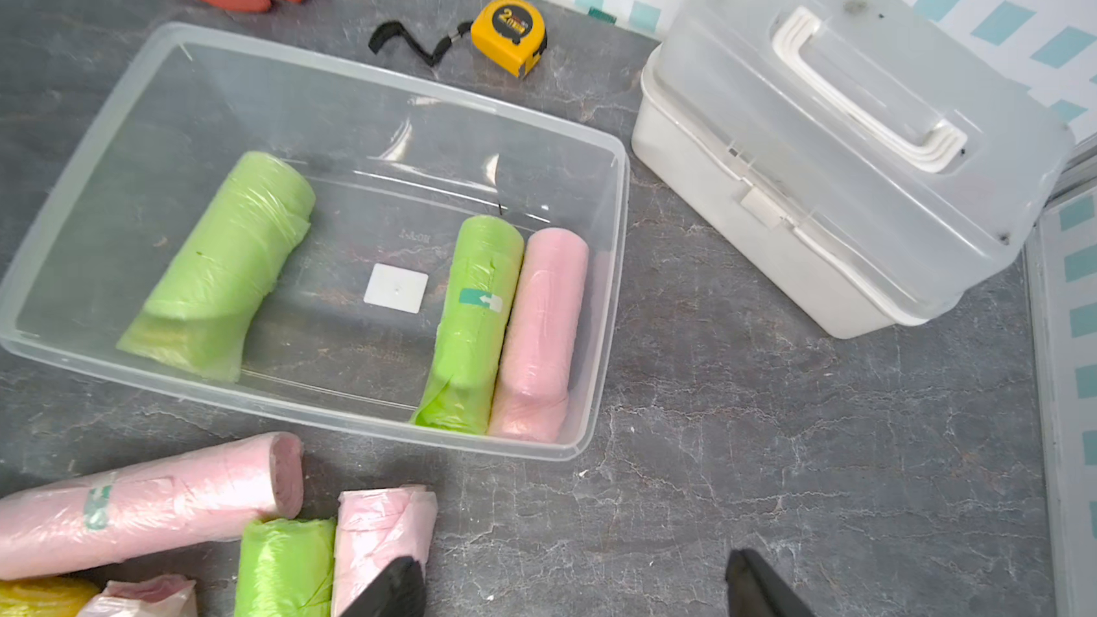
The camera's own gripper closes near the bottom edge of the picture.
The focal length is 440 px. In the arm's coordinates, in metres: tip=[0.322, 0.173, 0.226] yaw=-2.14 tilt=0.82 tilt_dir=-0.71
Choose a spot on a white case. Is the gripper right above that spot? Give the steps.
White case: pixel (834, 147)
Where the gripper would land: (527, 538)
Gap right in the picture ≈ 0.178 m
Gap up in the picture ≈ 0.217 m
Picture right, in the arm's axes = (cos(yaw), sin(yaw)) = (cos(-2.14), sin(-2.14)) = (-0.539, -0.842)
Picture up, in the arm's axes = (-sin(yaw), cos(yaw)) = (0.842, -0.539)
Move = gap right * picture right + gap up * picture up = 0.178 * (-0.539, -0.842) + 0.217 * (0.842, -0.539) = (0.087, -0.267) m
Goal = tip + move = (0.322, 0.173) + (0.087, -0.267) = (0.409, -0.094) m
Distance to move = sqrt(0.087^2 + (-0.267)^2) = 0.281 m
Lined up (within 0.02 m)? 0.281 >= 0.02, so no
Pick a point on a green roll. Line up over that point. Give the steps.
Green roll: pixel (222, 269)
Where the gripper would land: (527, 538)
Gap right in the picture ≈ -0.198 m
Gap up in the picture ≈ 0.146 m
Picture right, in the arm's axes = (cos(yaw), sin(yaw)) = (cos(-2.14), sin(-2.14)) = (-0.539, -0.842)
Picture up, in the arm's axes = (-sin(yaw), cos(yaw)) = (0.842, -0.539)
Move = gap right * picture right + gap up * picture up = -0.198 * (-0.539, -0.842) + 0.146 * (0.842, -0.539) = (0.230, 0.088) m
Goal = tip + move = (0.322, 0.173) + (0.230, 0.088) = (0.552, 0.261) m
Distance to move = sqrt(0.230^2 + 0.088^2) = 0.246 m
Lined up before moving (within 0.02 m)? 0.246 >= 0.02, so no
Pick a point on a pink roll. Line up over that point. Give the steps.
Pink roll: pixel (544, 322)
Where the gripper would land: (527, 538)
Gap right in the picture ≈ 0.004 m
Gap up in the picture ≈ 0.127 m
Picture right, in the arm's axes = (cos(yaw), sin(yaw)) = (cos(-2.14), sin(-2.14)) = (-0.539, -0.842)
Picture up, in the arm's axes = (-sin(yaw), cos(yaw)) = (0.842, -0.539)
Move = gap right * picture right + gap up * picture up = 0.004 * (-0.539, -0.842) + 0.127 * (0.842, -0.539) = (0.105, -0.072) m
Goal = tip + move = (0.322, 0.173) + (0.105, -0.072) = (0.427, 0.101) m
Distance to move = sqrt(0.105^2 + (-0.072)^2) = 0.127 m
Lined up before moving (within 0.02 m)? 0.127 >= 0.02, so no
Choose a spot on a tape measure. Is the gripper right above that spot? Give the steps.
Tape measure: pixel (508, 35)
Where the gripper would land: (527, 538)
Gap right in the picture ≈ -0.034 m
Gap up in the picture ≈ 0.385 m
Picture right, in the arm's axes = (cos(yaw), sin(yaw)) = (cos(-2.14), sin(-2.14)) = (-0.539, -0.842)
Picture up, in the arm's axes = (-sin(yaw), cos(yaw)) = (0.842, -0.539)
Move = gap right * picture right + gap up * picture up = -0.034 * (-0.539, -0.842) + 0.385 * (0.842, -0.539) = (0.342, -0.179) m
Goal = tip + move = (0.322, 0.173) + (0.342, -0.179) = (0.664, -0.006) m
Distance to move = sqrt(0.342^2 + (-0.179)^2) = 0.386 m
Lined up (within 0.02 m)? 0.386 >= 0.02, so no
